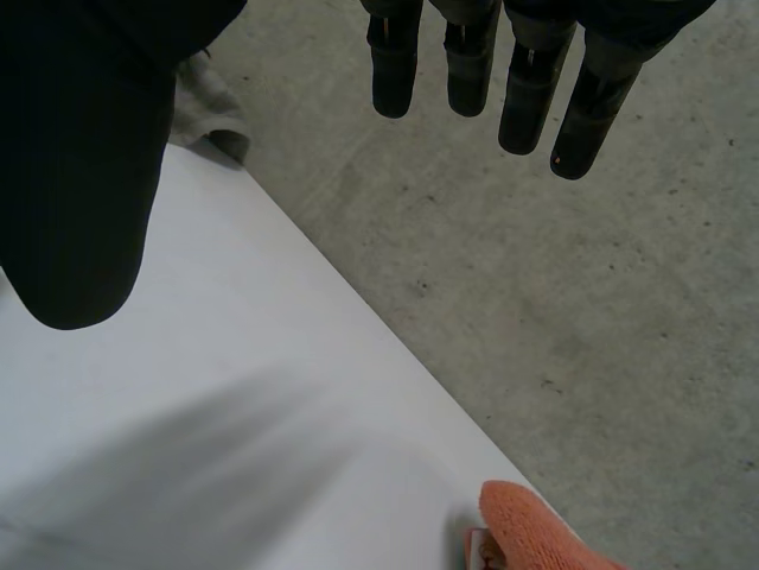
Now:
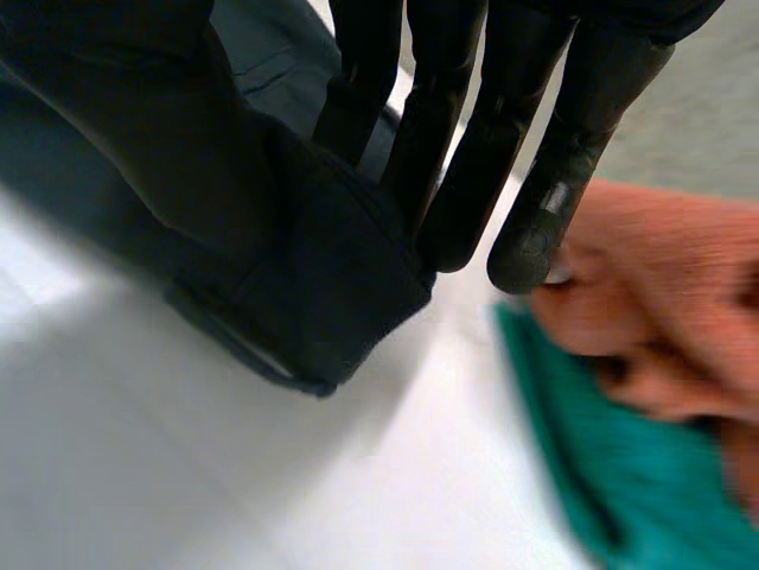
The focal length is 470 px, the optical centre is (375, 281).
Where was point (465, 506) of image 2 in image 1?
out of view
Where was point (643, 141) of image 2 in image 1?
[579, 397]
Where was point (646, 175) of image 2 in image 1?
[584, 427]
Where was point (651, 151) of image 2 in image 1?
[587, 407]
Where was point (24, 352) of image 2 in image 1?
out of view
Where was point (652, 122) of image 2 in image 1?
[586, 382]
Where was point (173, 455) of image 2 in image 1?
out of view
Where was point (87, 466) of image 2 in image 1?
out of view
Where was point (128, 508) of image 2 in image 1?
out of view
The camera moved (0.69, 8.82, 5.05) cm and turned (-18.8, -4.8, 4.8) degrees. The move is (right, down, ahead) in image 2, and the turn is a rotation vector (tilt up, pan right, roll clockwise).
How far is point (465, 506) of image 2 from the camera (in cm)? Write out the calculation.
Match in image 1: out of view, so can't triangulate
Depth by eye ≈ 17.4 cm
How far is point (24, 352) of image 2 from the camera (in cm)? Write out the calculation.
Match in image 1: out of view, so can't triangulate
Depth by eye ≈ 11.7 cm
